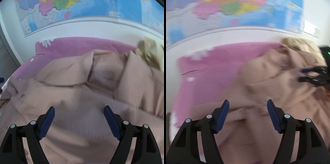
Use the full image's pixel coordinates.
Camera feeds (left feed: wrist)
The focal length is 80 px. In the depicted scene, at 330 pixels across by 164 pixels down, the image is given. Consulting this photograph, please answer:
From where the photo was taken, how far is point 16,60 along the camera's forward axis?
37.02 inches

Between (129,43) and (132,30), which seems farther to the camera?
(129,43)

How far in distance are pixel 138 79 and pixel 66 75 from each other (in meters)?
0.172

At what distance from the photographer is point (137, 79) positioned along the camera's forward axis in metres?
0.125

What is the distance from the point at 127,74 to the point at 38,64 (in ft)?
1.165

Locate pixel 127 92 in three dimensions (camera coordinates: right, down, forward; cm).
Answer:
(8.5, 1.8, 12.8)

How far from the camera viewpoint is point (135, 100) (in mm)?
113

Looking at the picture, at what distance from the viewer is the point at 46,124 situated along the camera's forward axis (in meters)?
0.073

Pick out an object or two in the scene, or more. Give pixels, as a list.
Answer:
- cream garment (156, 54)
- wall map (91, 11)

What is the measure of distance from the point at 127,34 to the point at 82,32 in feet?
0.554

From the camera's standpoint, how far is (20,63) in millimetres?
1026

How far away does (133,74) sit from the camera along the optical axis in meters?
0.131

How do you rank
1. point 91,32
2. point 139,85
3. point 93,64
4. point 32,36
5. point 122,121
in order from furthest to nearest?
point 32,36, point 91,32, point 93,64, point 139,85, point 122,121

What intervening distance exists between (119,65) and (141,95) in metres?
0.094

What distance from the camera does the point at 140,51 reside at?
164mm

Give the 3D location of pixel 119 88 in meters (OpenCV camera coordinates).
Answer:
(0.074, 0.012, 0.141)

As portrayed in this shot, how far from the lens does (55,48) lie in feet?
1.253

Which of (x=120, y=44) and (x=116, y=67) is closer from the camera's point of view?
(x=116, y=67)
